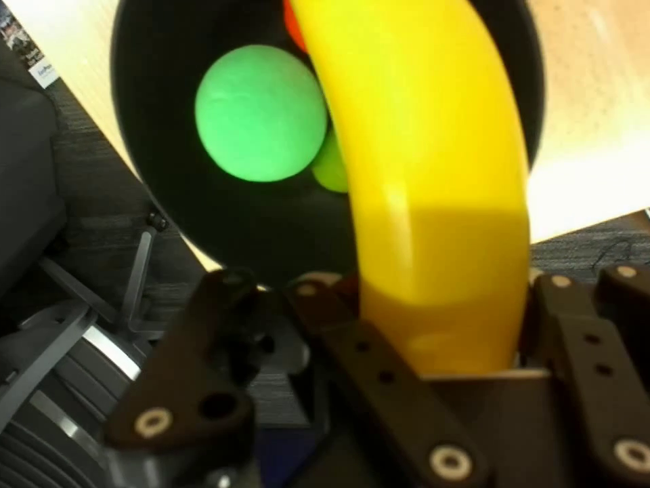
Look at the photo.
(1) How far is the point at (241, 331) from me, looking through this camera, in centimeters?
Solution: Approx. 11.7 cm
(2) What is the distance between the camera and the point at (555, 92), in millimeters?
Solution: Approx. 247 mm
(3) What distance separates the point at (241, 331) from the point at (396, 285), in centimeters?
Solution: Approx. 3.8 cm
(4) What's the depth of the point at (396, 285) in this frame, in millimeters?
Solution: Approx. 118 mm
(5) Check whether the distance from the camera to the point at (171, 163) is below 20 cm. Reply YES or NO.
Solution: NO
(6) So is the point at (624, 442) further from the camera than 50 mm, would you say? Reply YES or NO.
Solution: YES
